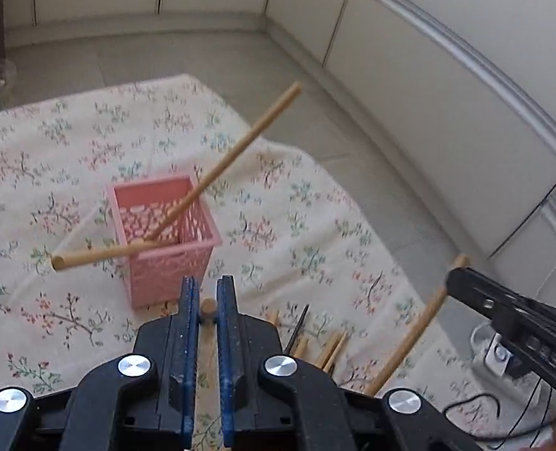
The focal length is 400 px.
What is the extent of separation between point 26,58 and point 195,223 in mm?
1032

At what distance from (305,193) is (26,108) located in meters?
0.404

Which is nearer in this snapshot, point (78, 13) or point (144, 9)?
point (78, 13)

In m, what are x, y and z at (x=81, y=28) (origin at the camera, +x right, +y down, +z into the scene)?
(-0.610, -0.629, 1.036)

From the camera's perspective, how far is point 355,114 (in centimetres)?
113.4

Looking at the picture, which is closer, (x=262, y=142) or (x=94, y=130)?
(x=94, y=130)

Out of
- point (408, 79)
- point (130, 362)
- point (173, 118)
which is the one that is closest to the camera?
point (130, 362)

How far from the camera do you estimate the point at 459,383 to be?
0.397m

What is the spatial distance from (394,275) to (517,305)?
0.855 feet

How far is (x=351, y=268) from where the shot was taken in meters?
0.458

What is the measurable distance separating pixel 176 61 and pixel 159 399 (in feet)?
3.999

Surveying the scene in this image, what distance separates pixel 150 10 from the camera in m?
1.111

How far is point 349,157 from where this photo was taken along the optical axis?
1046 millimetres

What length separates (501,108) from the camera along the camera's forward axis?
70.2 centimetres

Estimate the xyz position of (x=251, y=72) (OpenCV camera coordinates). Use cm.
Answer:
(-7.3, -48.6, 119.4)

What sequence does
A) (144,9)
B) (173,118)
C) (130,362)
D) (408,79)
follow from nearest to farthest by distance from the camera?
(130,362), (173,118), (408,79), (144,9)

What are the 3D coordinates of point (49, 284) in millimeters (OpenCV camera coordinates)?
(-217, 61, 335)

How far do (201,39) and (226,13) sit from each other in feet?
0.479

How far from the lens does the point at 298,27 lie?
1201mm

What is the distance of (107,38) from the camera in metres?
1.105

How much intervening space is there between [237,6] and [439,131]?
858 mm

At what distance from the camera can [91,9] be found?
1.000 metres
